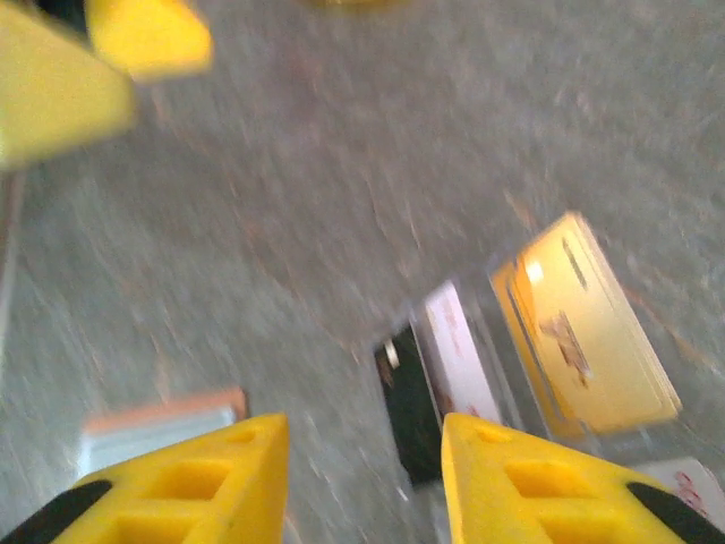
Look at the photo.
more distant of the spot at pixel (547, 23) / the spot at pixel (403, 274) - the spot at pixel (547, 23)
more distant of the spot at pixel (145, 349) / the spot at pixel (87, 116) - the spot at pixel (145, 349)
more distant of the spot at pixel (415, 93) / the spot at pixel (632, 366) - the spot at pixel (415, 93)
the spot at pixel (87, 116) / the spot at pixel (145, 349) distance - 22.1 cm
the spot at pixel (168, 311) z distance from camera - 31.8 cm
